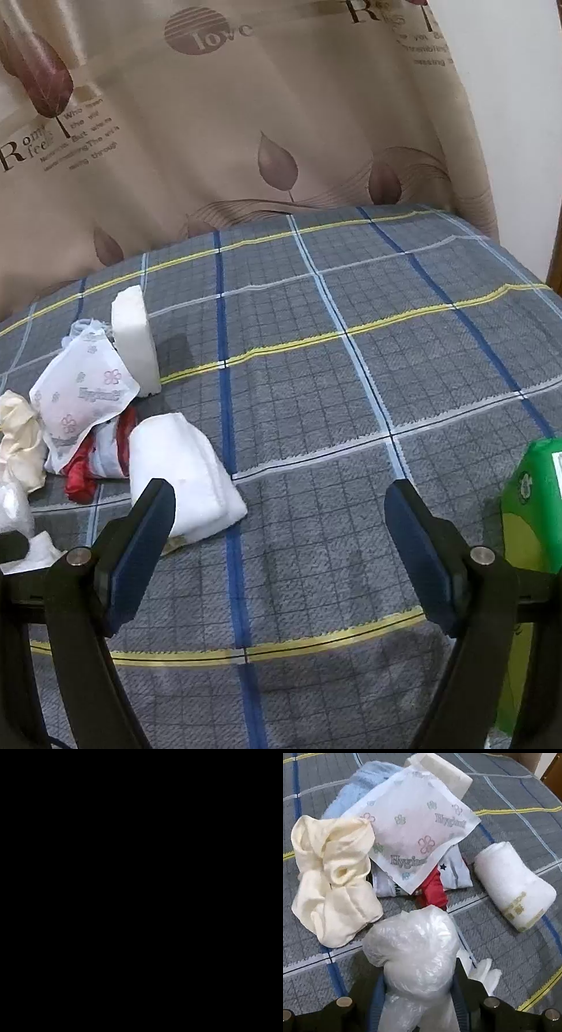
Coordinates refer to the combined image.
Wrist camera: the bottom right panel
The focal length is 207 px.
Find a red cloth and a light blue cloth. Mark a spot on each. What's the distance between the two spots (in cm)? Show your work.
Red cloth: pixel (433, 890), depth ≈ 16.2 cm
Light blue cloth: pixel (357, 786), depth ≈ 16.2 cm
Gap in the image plane ≈ 12.0 cm
Depth gap = 16.2 - 16.2 = 0.0 cm
Distance = √(gap in the image plane² + depth gap²) = √(12.0² + 0.0²) = 12.0 cm
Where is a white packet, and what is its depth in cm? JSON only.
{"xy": [418, 833], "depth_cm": 15.1}
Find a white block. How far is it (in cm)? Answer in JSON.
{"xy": [441, 767], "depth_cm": 16.3}
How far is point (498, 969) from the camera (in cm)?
15.3
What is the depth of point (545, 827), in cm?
28.2
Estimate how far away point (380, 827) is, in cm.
14.4
